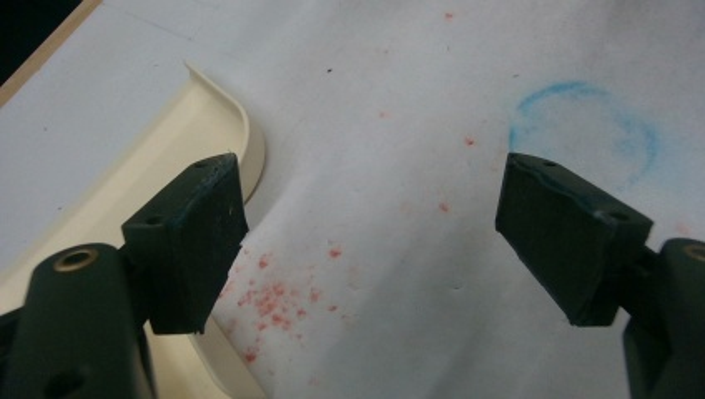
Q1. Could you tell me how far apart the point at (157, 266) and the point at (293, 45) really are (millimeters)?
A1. 168 millimeters.

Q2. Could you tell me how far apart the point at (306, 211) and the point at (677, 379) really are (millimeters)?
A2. 125 millimeters.

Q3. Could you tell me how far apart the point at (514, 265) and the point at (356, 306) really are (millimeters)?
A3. 57 millimeters.

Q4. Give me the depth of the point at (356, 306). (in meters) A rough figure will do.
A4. 0.13 meters.

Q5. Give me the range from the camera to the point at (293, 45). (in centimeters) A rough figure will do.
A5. 20 centimeters.

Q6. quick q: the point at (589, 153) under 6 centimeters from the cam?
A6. No.

